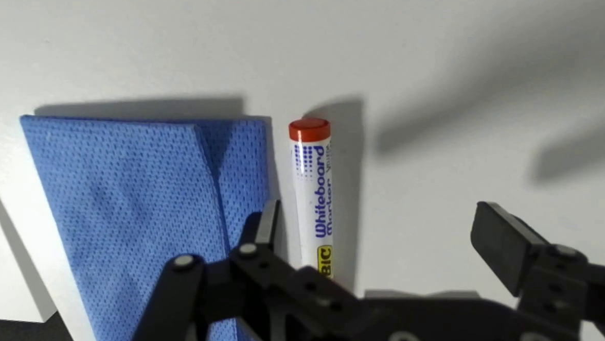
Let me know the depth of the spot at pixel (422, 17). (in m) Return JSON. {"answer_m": 0.163}
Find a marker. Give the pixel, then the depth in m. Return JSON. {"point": [312, 191], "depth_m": 0.184}
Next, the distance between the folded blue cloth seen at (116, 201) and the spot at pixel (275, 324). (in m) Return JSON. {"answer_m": 0.156}
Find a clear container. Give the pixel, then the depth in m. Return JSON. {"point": null, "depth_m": null}
